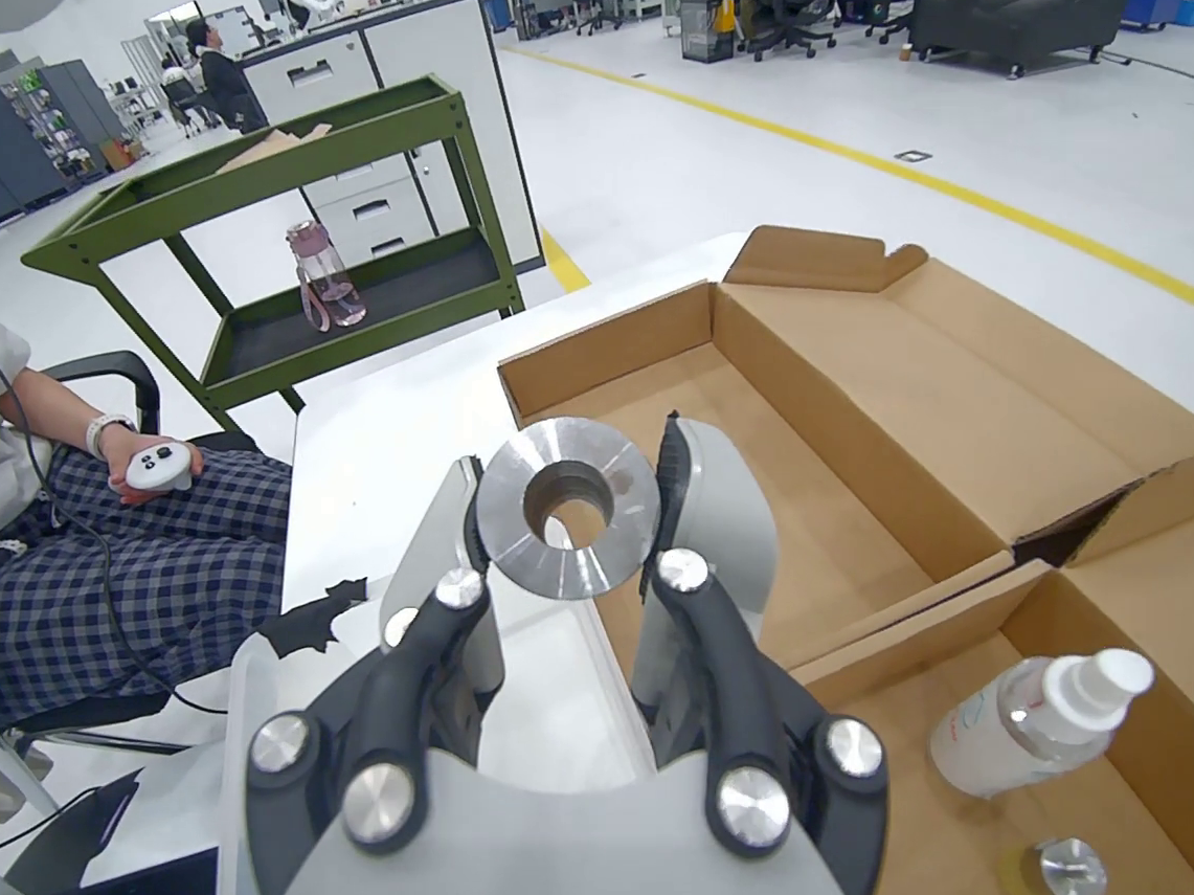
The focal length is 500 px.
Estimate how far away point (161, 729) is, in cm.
74.5
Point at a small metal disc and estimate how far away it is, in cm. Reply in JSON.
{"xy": [552, 463], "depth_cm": 11.1}
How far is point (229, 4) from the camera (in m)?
4.55
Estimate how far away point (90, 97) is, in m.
4.09
